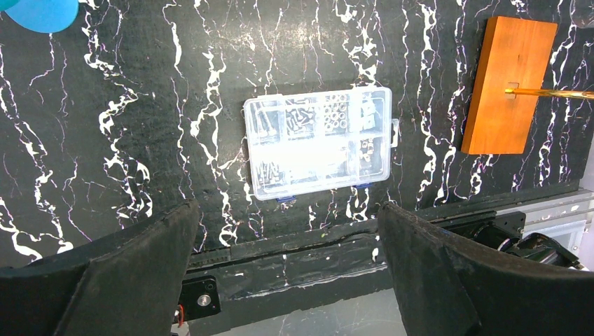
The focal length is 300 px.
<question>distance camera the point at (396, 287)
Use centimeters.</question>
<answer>12.6</answer>
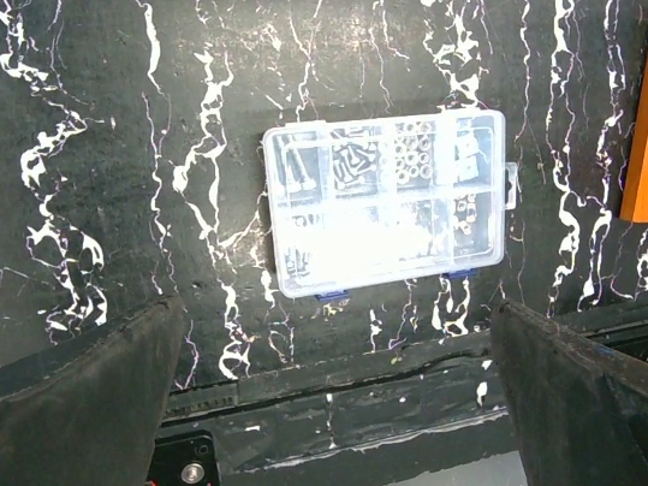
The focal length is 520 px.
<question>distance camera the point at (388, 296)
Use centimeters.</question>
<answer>49.1</answer>
